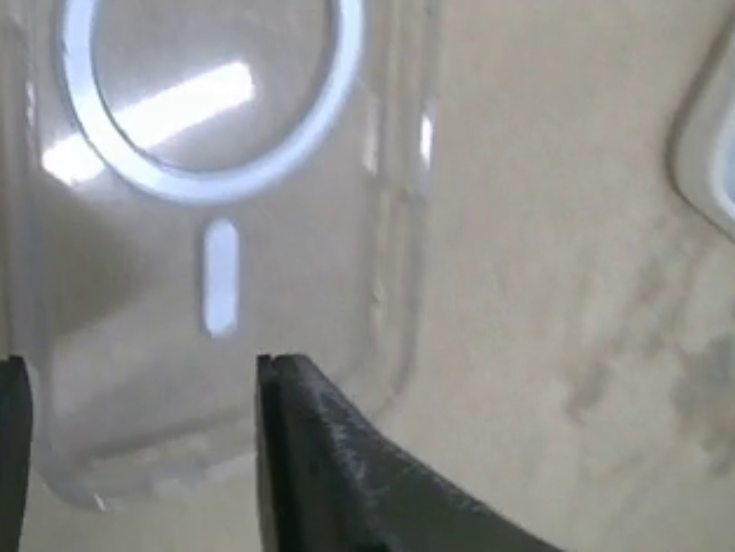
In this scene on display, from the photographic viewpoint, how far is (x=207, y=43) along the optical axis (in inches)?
6.30

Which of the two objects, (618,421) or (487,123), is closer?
(487,123)

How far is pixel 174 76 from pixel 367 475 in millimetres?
84

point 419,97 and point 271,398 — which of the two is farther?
point 419,97

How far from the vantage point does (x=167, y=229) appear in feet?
0.55

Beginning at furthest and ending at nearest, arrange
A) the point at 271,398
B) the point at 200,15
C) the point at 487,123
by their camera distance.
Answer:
the point at 487,123
the point at 200,15
the point at 271,398

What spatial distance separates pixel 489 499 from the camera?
24.4 centimetres

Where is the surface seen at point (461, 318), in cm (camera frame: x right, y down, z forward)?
(1.8, 0.9, 21.8)

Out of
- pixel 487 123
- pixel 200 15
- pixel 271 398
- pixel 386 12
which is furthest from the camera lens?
pixel 487 123

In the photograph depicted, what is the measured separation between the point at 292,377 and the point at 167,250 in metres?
0.05

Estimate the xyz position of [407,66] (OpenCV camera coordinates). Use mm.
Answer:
(7, -38, 187)

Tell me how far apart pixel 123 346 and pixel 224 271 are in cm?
2.2

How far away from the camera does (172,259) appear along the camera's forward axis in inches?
6.67

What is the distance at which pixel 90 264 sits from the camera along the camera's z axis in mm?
160

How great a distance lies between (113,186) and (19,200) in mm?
16

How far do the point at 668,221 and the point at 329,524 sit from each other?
182mm

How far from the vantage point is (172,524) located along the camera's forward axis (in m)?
0.19

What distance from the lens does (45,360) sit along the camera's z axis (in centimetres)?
16.1

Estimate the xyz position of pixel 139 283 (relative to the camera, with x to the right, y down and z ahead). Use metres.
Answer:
(-0.039, 0.001, 0.167)

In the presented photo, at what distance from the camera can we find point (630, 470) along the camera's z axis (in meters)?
0.28

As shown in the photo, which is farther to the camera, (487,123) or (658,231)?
(658,231)

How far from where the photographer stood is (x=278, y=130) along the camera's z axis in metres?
0.17

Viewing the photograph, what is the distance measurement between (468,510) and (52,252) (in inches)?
3.50
